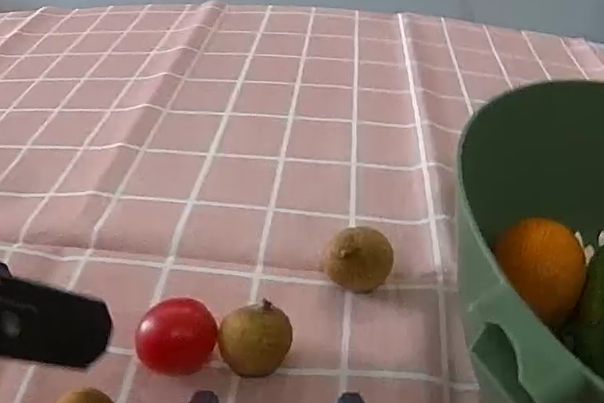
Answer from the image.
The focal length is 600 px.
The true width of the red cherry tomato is 3 cm.
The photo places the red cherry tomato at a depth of 20 cm.
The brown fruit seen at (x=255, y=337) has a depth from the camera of 20 cm.
